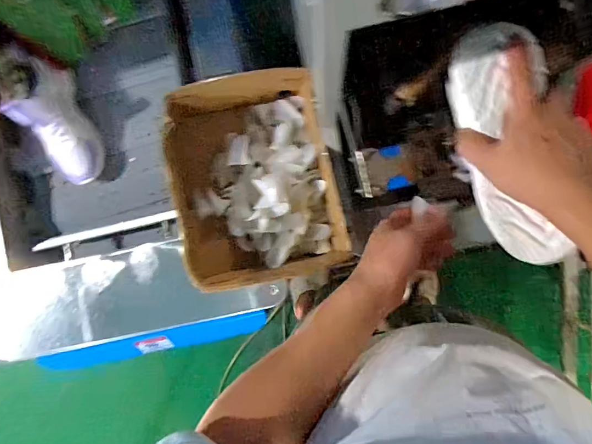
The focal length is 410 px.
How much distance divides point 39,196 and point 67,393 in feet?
3.53

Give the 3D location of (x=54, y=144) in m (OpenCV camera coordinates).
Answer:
(-0.463, -0.148, 0.748)

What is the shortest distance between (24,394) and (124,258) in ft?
3.81

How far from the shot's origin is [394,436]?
1.046 ft

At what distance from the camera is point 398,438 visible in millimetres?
316

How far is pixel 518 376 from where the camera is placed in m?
0.34

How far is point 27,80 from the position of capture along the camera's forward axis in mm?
689

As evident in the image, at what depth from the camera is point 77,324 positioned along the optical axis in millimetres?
786

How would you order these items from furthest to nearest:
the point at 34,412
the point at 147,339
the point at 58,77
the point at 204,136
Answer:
the point at 34,412 > the point at 147,339 > the point at 58,77 > the point at 204,136

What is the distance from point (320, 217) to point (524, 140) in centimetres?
36.0

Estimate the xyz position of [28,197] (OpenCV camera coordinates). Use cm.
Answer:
(-59.2, -5.5, 86.7)

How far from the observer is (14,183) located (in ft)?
2.73

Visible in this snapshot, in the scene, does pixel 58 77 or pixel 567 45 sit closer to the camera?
pixel 567 45

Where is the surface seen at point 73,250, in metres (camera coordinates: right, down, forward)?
(-0.429, 0.054, 0.766)

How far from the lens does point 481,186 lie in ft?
1.49

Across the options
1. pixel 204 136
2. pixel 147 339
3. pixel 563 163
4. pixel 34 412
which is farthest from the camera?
pixel 34 412

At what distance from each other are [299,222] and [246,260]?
4.67 inches

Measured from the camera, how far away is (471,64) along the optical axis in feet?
1.39

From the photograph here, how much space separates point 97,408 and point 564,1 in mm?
1969

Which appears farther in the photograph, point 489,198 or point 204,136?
point 204,136

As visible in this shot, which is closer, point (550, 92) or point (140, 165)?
point (550, 92)

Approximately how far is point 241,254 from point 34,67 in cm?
50.0

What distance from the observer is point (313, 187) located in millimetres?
688
